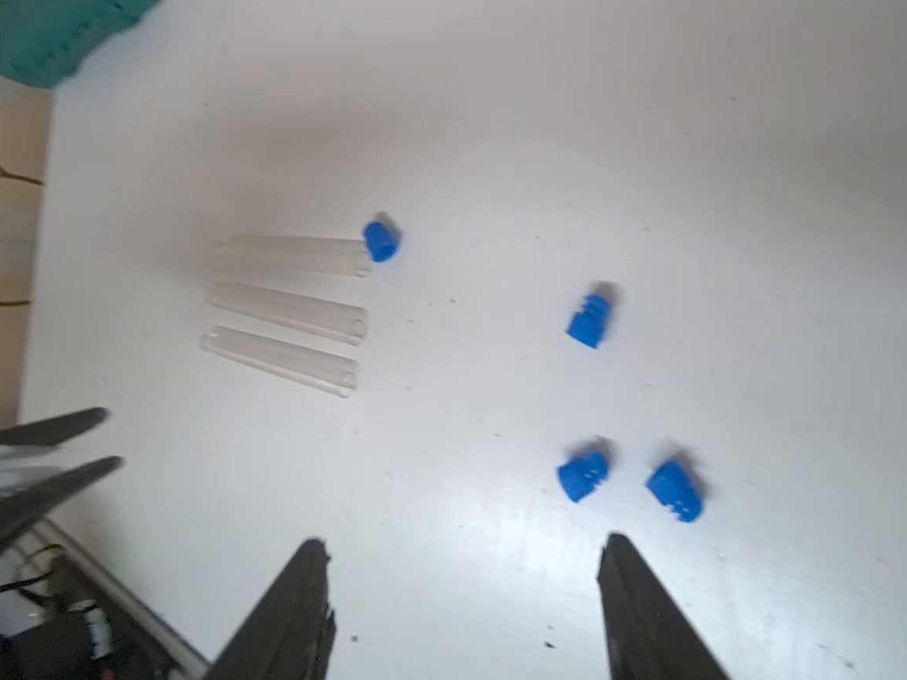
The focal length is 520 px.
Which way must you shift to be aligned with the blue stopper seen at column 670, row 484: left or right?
right

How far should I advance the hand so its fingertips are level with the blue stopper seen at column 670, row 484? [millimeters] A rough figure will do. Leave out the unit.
91

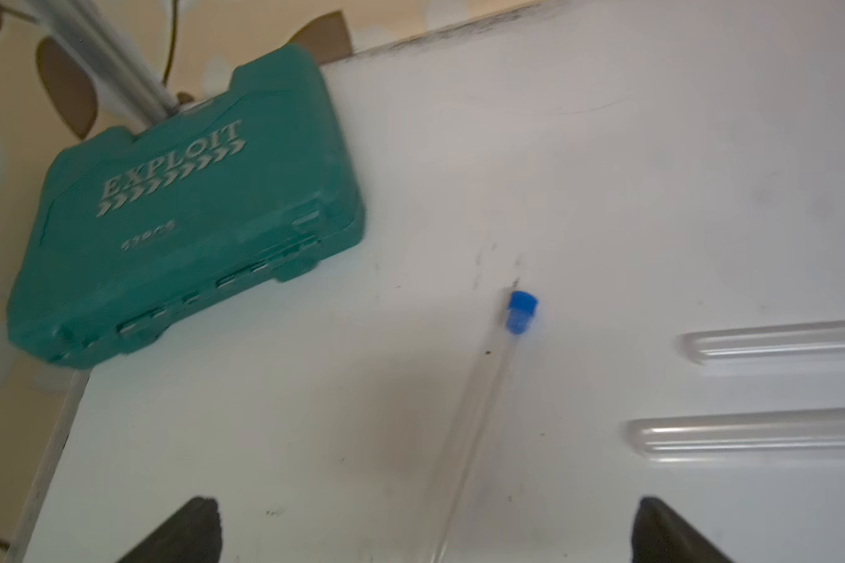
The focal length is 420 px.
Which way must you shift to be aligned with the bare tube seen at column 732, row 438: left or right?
right

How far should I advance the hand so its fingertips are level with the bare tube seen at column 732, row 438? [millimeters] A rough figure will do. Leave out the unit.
78

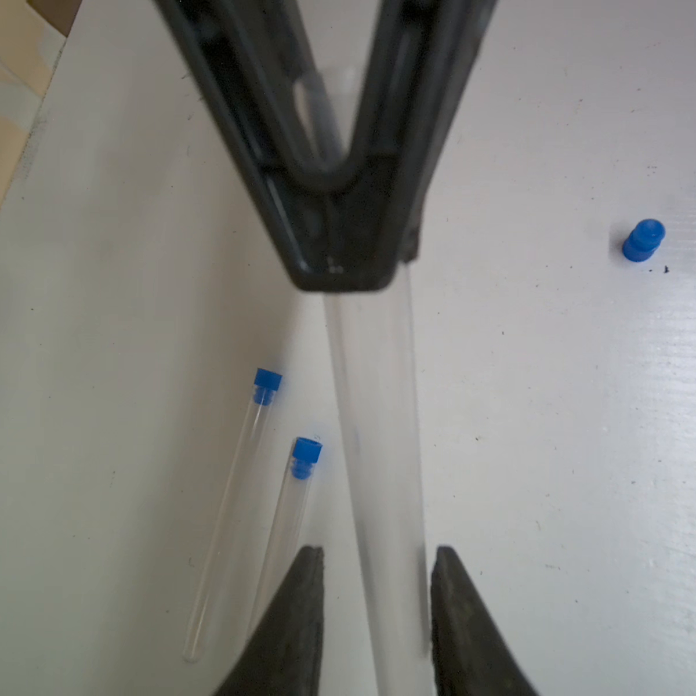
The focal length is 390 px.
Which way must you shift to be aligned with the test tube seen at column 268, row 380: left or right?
left

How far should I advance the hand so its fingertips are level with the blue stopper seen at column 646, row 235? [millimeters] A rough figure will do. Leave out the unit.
145

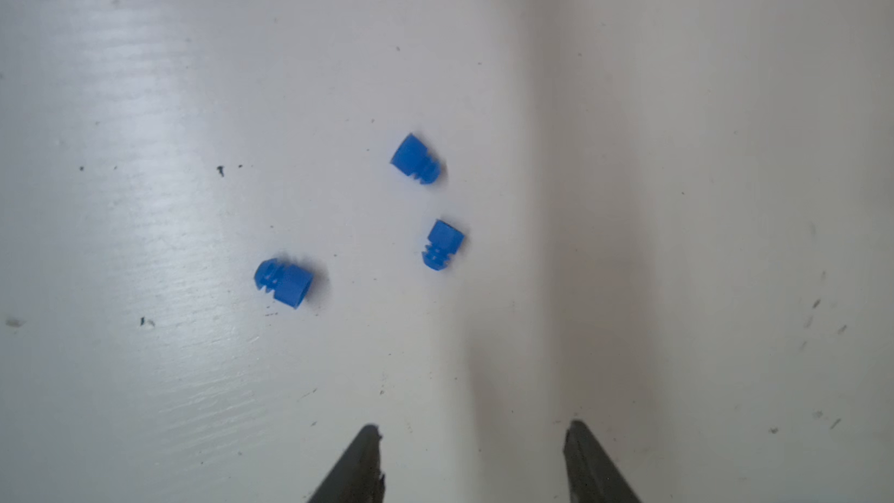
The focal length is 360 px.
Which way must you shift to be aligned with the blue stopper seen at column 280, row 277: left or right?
left

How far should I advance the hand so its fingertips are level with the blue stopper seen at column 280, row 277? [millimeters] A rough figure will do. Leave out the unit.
70

